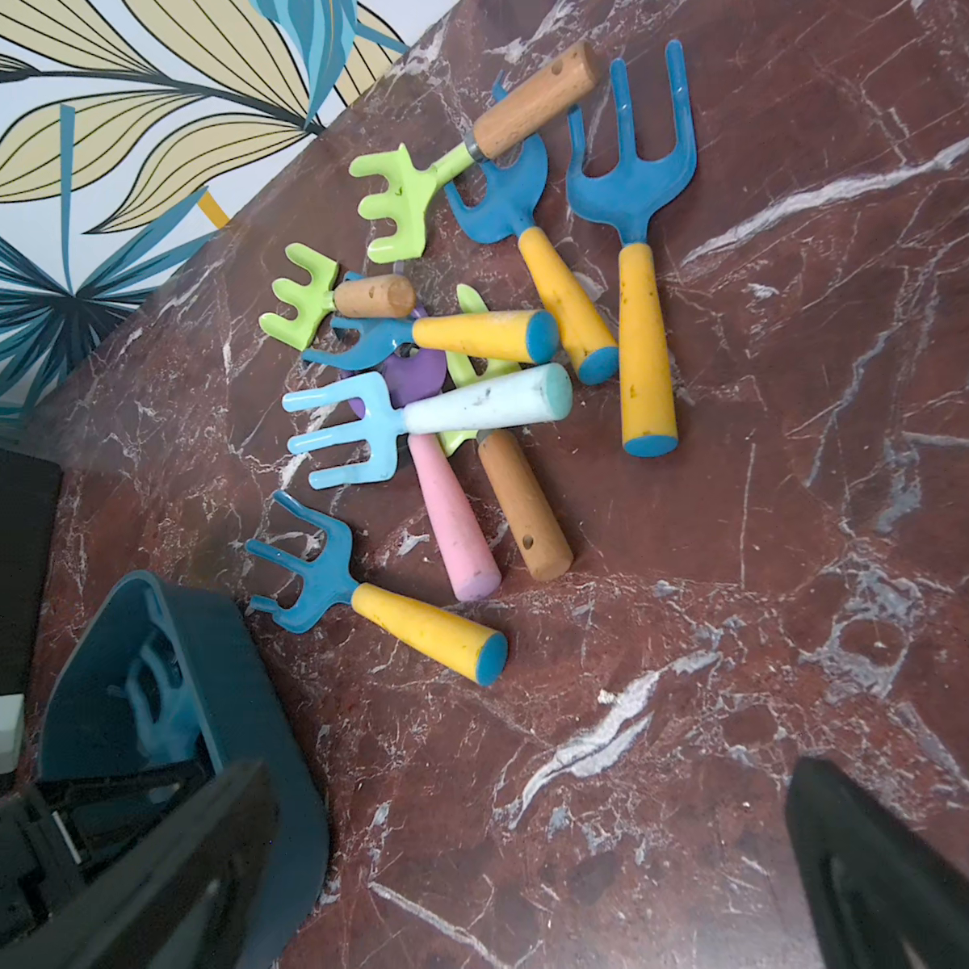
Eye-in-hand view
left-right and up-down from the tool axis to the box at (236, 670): Left: 7.4 inches / down: 6.8 inches.
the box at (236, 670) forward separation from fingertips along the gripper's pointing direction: 7.7 inches.
